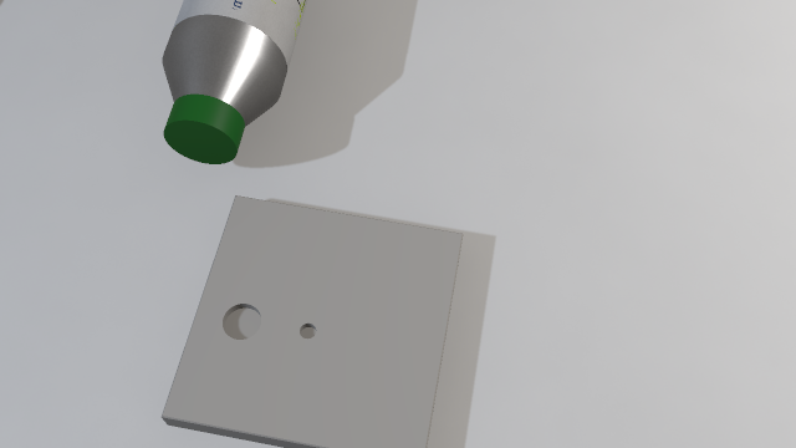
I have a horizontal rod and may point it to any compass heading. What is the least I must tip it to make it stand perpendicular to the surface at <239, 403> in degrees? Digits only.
90
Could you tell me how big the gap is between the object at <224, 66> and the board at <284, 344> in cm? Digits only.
1.5
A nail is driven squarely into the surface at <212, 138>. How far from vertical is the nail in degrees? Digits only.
90
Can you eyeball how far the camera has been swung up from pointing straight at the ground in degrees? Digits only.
30
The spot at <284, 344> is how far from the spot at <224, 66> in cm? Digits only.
11.2
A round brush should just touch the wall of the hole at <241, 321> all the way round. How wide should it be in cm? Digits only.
1.5
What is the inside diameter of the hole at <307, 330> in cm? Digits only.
0.6
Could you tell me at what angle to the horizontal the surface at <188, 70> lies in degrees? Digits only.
38
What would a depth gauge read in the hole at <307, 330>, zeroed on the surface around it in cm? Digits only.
0.4
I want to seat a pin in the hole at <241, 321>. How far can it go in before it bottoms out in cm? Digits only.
0.4
